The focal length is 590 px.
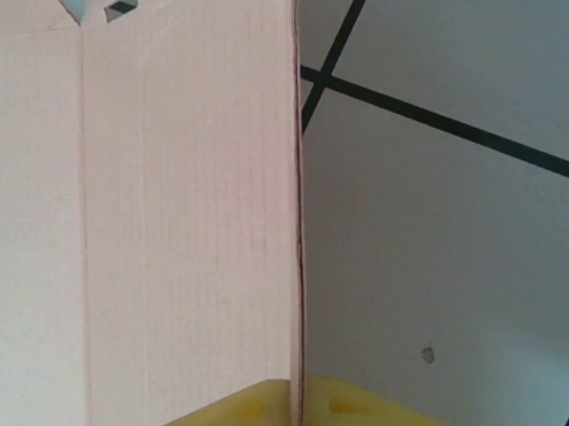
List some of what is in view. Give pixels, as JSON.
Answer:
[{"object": "cardboard", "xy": [104, 248]}]

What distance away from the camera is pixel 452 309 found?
155 mm

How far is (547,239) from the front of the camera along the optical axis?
0.15 meters

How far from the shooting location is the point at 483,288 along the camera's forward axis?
0.15 meters

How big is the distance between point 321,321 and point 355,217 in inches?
1.23

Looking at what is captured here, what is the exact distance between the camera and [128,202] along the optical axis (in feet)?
0.55

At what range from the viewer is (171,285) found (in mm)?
150

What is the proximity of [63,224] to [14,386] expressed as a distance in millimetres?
61

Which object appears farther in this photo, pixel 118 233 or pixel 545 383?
pixel 118 233

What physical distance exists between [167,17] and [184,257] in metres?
0.06

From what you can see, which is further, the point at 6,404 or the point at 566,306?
the point at 6,404

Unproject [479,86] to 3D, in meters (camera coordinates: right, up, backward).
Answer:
(0.053, 0.035, -0.160)

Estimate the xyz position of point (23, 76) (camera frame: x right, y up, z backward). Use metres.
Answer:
(-0.093, 0.049, -0.206)

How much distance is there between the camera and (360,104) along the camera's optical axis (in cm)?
17.3

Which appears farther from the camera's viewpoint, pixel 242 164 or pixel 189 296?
pixel 189 296

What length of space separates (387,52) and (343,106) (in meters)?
0.02

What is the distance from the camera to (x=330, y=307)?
168mm

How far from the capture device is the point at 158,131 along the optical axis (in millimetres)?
153
